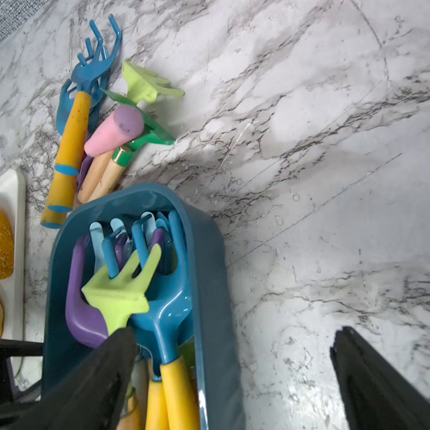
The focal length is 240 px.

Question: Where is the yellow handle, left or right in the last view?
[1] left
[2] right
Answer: [1] left

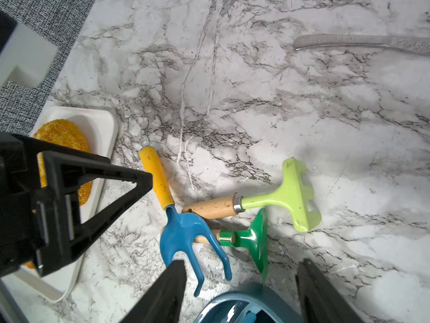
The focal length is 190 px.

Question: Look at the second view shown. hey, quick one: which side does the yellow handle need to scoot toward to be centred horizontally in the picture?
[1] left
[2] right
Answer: [2] right

